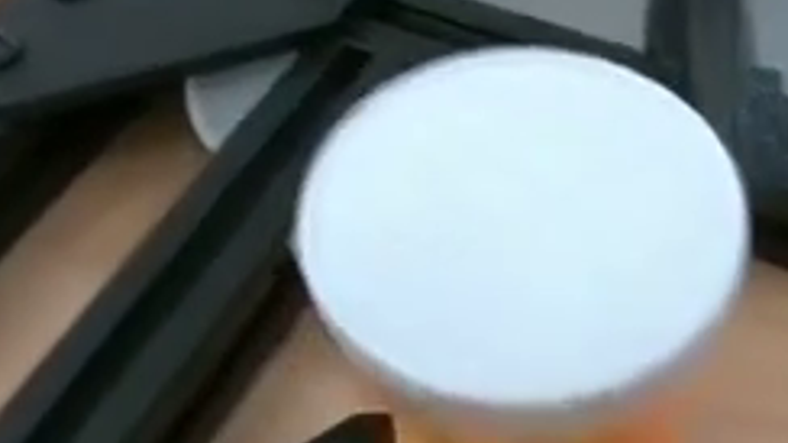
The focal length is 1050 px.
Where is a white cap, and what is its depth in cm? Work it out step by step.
Location: (524, 224)
Opposite edges: (298, 237), (747, 237)
Apparent size = 747 − 298 = 449 px
Real size ≈ 4.5 cm
Depth = focal length × real size / apparent size = 1050 × 4.5 / 449 = 10.5 cm
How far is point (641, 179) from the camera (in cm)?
11.0
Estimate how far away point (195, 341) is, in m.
0.16
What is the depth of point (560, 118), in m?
0.11
